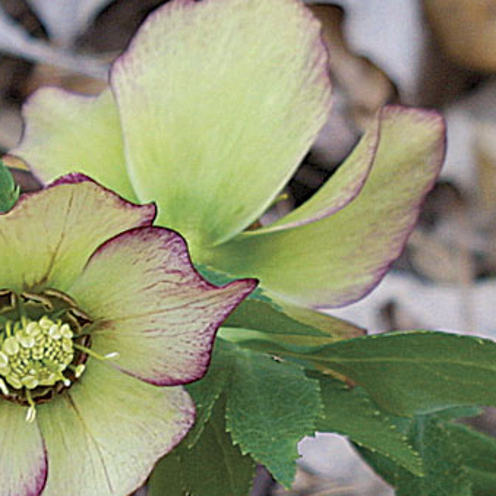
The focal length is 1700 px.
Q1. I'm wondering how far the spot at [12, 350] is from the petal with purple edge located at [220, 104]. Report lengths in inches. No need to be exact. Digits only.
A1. 2

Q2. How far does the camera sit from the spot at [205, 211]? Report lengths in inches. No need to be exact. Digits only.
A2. 11

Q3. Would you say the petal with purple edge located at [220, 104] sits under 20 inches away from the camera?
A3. Yes.

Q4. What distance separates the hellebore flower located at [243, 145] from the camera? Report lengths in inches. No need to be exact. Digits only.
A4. 10

